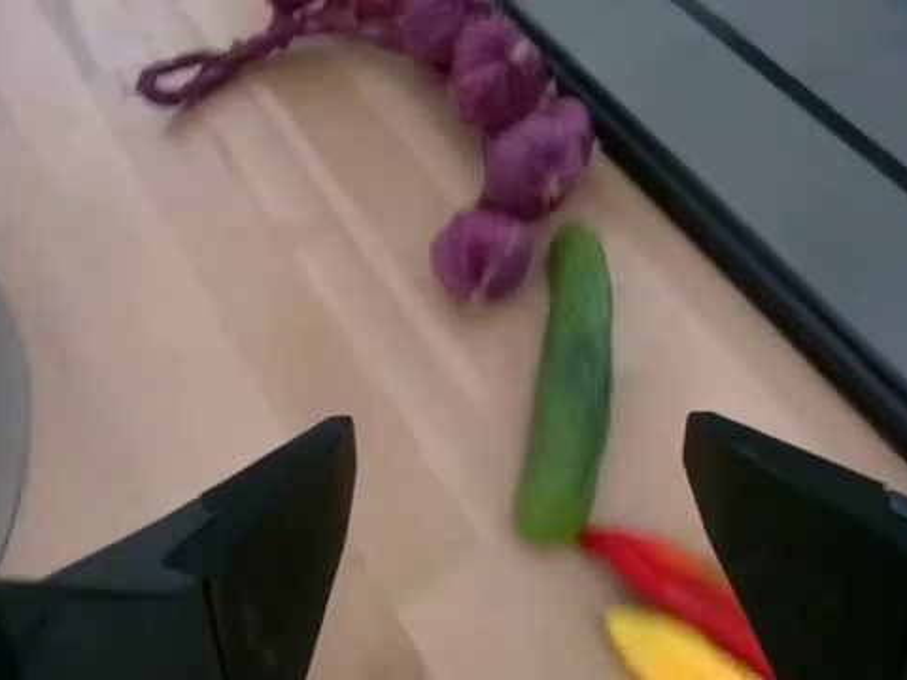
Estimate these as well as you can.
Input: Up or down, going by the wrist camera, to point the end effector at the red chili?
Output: down
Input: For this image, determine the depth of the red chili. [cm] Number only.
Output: 24.8
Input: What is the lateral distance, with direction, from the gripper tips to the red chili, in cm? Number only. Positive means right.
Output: 7.0
